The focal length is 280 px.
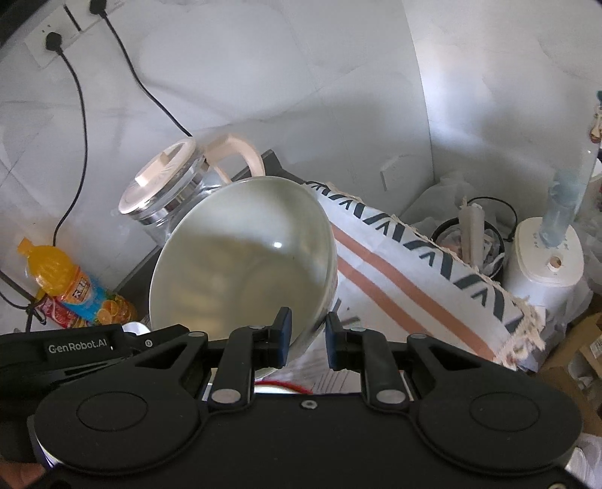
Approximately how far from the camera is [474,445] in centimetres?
3.6

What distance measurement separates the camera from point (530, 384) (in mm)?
49

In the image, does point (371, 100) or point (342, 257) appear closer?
point (342, 257)

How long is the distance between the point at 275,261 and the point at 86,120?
0.417 meters

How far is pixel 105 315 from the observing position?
40.6 centimetres

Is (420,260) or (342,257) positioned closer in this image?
(420,260)

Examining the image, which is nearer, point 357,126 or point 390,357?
point 390,357

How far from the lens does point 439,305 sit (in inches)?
11.36

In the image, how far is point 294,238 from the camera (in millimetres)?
198

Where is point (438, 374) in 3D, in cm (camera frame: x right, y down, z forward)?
(3.3, 3.2, 6.2)

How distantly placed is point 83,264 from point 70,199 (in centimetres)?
13.7

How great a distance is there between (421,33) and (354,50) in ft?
0.809

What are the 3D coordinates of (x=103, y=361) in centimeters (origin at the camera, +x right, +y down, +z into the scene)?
(-9.2, 5.0, 9.3)

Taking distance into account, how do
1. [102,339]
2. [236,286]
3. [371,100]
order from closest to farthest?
[102,339] < [236,286] < [371,100]

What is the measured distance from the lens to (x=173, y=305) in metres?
0.183

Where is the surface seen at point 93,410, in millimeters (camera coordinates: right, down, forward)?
(-47, 36, 40)

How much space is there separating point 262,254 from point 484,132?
0.801m

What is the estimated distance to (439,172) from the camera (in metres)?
0.960

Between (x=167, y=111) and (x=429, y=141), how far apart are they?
2.768 ft

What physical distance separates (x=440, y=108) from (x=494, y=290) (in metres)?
0.707

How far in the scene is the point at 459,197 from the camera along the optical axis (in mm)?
832

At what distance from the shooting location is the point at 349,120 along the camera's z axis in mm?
642

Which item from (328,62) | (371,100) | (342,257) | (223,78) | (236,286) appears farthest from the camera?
(371,100)
